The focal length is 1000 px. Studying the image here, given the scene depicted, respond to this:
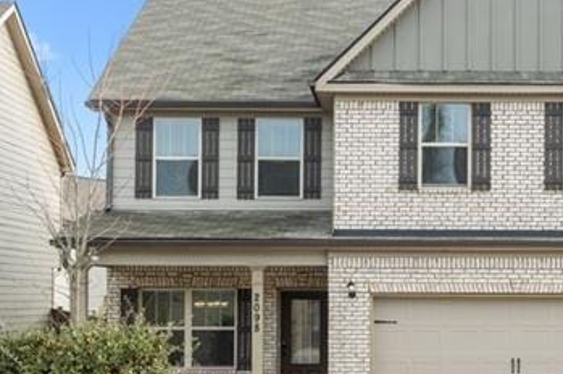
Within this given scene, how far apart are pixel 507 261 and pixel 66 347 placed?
314 inches

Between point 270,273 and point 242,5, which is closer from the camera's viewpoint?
point 270,273

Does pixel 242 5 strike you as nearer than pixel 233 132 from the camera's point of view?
No

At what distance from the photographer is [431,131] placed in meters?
17.7

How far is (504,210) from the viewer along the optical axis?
17.3 metres

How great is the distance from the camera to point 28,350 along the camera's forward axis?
40.5 ft

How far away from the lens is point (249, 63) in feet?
68.4

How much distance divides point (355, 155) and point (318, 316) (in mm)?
3607

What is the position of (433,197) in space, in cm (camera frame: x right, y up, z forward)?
(265, -17, 1747)

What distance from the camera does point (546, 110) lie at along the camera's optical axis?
17.4 meters

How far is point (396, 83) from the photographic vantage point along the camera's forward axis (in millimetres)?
17522

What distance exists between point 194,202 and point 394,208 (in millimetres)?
4175

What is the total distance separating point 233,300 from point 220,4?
7773 mm

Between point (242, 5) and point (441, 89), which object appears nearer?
point (441, 89)

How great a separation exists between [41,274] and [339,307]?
12.3 metres

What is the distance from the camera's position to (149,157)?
1986 cm

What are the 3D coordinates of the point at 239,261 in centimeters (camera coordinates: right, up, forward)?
(-71, -130, 1752)

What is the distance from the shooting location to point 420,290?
17.2 metres

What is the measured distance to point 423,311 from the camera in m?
17.4

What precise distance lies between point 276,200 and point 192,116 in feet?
7.50

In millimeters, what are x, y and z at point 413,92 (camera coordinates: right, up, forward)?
(2307, 1647, 17515)
